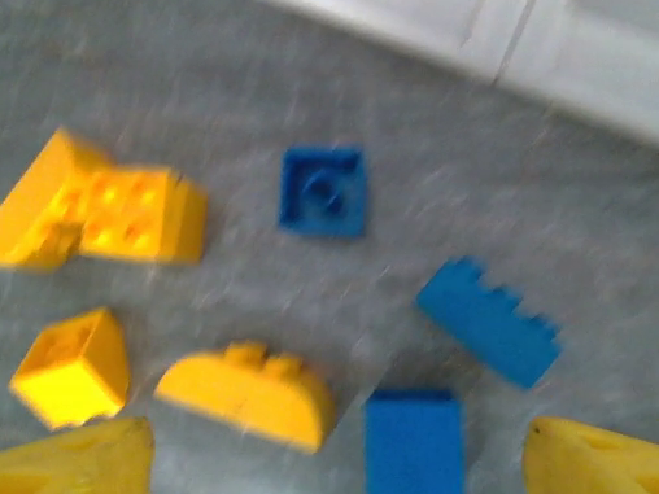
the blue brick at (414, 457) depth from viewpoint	167 millimetres.
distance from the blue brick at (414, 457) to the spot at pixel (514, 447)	49 millimetres.
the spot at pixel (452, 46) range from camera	184 millimetres.
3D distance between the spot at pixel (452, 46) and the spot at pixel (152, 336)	171 millimetres.
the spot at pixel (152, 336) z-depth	223 millimetres.
